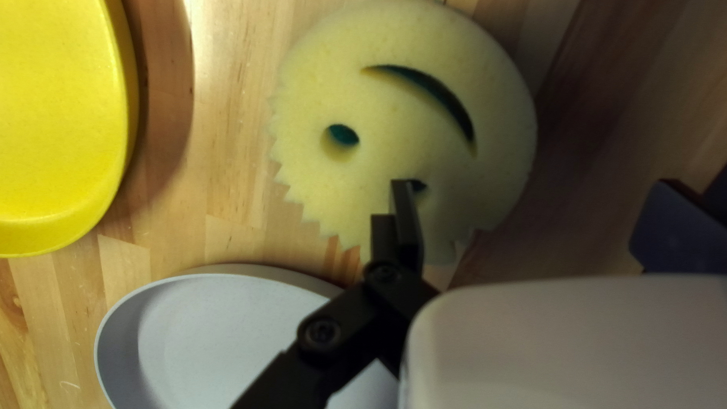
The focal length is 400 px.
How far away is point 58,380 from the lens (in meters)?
0.341

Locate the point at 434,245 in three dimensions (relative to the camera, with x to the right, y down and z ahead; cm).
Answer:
(3.0, 1.7, 16.4)

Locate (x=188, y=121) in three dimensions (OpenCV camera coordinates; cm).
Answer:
(-8.5, -4.0, 19.9)

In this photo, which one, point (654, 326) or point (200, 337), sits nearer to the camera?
point (654, 326)

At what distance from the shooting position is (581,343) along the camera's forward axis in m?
0.066

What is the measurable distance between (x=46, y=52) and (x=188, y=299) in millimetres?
154

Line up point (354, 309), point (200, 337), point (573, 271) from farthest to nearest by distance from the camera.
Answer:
point (200, 337) → point (573, 271) → point (354, 309)

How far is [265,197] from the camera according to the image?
21.4cm

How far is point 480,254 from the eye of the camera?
209mm

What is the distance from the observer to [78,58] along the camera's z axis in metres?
0.188

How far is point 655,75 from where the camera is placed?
156 millimetres

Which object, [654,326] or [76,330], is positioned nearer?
[654,326]

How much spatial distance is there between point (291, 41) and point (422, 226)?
3.80 inches

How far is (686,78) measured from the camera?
155 millimetres

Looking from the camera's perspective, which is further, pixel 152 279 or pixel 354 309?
pixel 152 279

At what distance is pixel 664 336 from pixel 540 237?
0.138 meters

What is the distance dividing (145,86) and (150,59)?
0.014 m

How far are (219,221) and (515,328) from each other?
0.625 feet

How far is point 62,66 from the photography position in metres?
0.192

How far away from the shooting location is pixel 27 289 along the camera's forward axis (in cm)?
28.7

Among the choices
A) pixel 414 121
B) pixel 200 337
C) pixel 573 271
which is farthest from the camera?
pixel 200 337

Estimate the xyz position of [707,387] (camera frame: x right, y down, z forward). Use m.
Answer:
(0.051, 0.027, 0.059)
